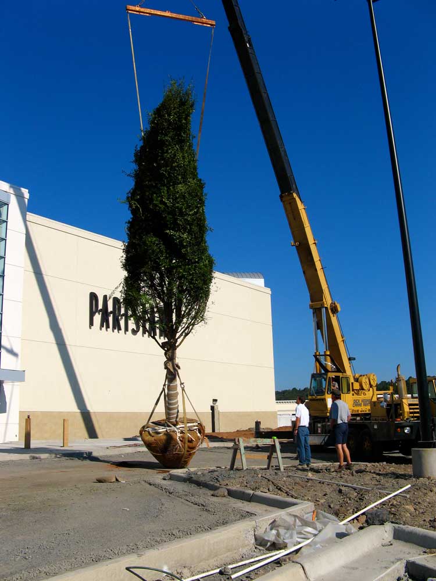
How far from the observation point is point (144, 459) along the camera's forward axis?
1543 cm

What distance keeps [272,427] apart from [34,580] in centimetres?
3763

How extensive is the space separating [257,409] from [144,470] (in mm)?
28308

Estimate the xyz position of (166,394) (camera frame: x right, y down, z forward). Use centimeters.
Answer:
(-117, 235, 1240)

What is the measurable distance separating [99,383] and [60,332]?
358cm

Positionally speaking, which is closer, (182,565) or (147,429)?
(182,565)

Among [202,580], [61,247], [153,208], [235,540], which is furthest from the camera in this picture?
[61,247]

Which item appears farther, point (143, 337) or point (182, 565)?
point (143, 337)

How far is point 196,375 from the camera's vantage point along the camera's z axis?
34.2m

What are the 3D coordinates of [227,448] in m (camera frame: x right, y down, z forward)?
(0.33, 5.73, 19.78)

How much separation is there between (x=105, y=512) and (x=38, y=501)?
4.19 ft

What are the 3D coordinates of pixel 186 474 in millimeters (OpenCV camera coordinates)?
(-562, 3325, 9883)

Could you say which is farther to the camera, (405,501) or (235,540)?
(405,501)

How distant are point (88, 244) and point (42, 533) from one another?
23.3 metres

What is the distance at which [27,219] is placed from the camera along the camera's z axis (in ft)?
82.1

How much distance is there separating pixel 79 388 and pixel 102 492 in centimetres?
1895

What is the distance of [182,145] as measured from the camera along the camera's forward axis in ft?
42.7

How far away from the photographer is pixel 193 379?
33.9 metres

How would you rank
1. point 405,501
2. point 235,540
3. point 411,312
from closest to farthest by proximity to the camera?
point 235,540, point 405,501, point 411,312

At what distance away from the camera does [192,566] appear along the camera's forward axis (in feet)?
16.1

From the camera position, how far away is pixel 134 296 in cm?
1224

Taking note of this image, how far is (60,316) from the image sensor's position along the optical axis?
2611 cm

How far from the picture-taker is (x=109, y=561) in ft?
14.3
